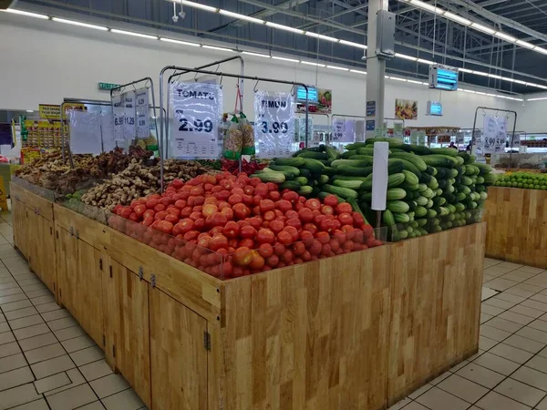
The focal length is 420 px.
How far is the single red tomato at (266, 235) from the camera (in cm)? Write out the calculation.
Opposite edges: (256, 236), (275, 236)
True size ≈ 9.5 cm
Size in the image = 275 - 256 = 19 px
Depth = focal length × true size / size in the image = 420 × 9.5 / 19 = 210.0 cm
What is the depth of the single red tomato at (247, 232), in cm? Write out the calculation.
Opposite edges: (240, 232), (256, 232)
True size ≈ 8.4 cm
Size in the image = 256 - 240 = 16 px
Depth = focal length × true size / size in the image = 420 × 8.4 / 16 = 220.5 cm
